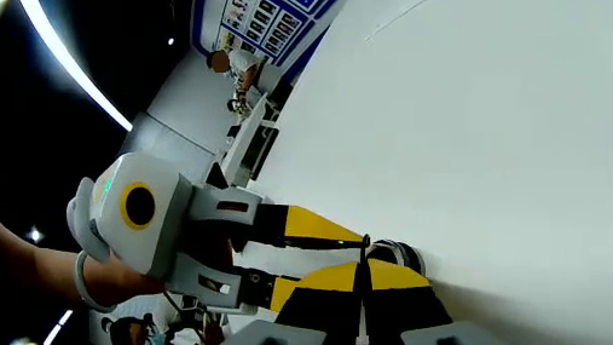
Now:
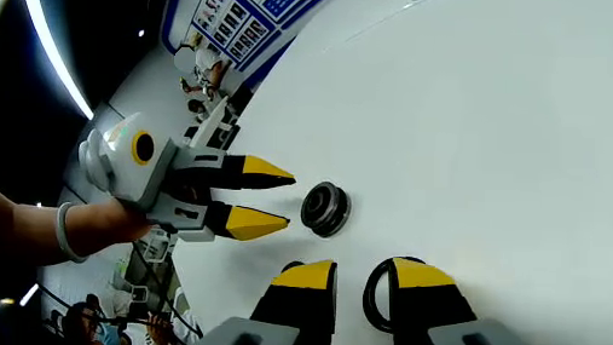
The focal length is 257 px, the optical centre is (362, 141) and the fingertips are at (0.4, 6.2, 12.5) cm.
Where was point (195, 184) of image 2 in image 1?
[225, 236]
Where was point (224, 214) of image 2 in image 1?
[265, 289]
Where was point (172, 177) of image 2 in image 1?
[191, 229]
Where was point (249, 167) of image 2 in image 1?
[294, 227]
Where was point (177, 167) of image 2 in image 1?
[195, 217]
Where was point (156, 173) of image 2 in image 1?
[165, 234]
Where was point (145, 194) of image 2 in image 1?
[154, 263]
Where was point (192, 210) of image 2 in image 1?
[222, 280]
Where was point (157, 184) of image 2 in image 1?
[170, 245]
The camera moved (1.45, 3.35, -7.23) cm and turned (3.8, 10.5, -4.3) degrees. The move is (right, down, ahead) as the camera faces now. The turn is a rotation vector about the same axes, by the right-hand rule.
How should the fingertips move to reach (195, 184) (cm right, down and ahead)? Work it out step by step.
Same point in image 1: (225, 236)
Lens distortion: too large to triangulate
Depth by eye ≈ 20.5 cm
Right of the camera ≈ -16.0 cm
Down from the camera ≈ 4.1 cm
From the fingertips = (right, down, depth) - fingertips = (-16.0, 4.1, 20.5) - (0.4, 6.2, 12.5) = (-16.4, -2.1, 8.0) cm
Would the fingertips close on that exact spot? no
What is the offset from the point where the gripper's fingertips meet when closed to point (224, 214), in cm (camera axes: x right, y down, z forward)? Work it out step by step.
Same point in image 1: (265, 289)
Lens distortion: too large to triangulate
Depth by eye ≈ 17.5 cm
Right of the camera ≈ -10.9 cm
Down from the camera ≈ 5.8 cm
From the fingertips = (right, down, depth) - fingertips = (-10.9, 5.8, 17.5) - (0.4, 6.2, 12.5) = (-11.3, -0.4, 5.0) cm
Would the fingertips close on that exact spot? no
